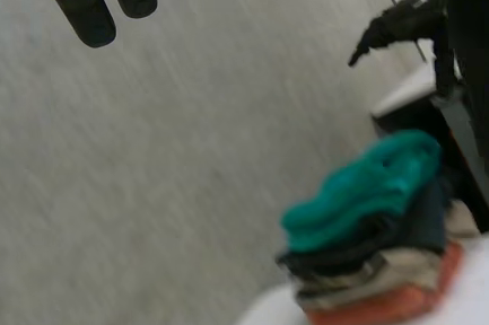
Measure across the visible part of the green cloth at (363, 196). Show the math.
Physical span ≈ 25.7 cm
Opposite edges: (289, 246), (439, 145)
Apparent span = sqrt((439 - 289)^2 + (246 - 145)^2) = 181 px
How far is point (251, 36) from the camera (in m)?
1.31
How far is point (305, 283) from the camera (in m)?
0.65
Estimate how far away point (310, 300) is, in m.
0.64
